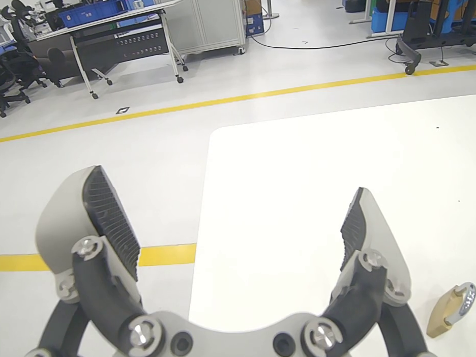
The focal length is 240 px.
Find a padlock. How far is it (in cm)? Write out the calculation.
Position in the image: (450, 308)
Edge pixels: (439, 298), (460, 319)
Span in pixels = sqrt((460 - 439)**2 + (319 - 298)**2) = 30 px
Real span ~ 2.7 cm
Depth = focal length * real span / span in pixels = 240 * 2.7 / 30 = 21.6 cm
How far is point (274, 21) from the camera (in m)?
3.672
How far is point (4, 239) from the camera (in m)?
1.428
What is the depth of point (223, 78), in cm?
251.1
